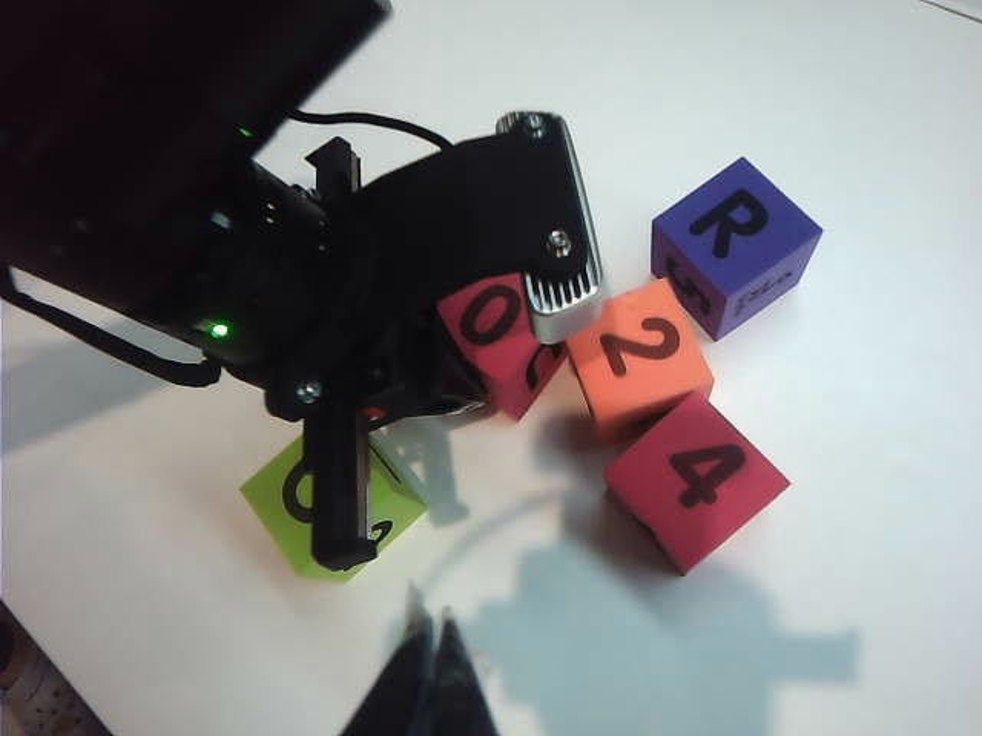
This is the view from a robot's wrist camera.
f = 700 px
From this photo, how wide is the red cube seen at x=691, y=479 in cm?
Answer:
About 5.2 cm across.
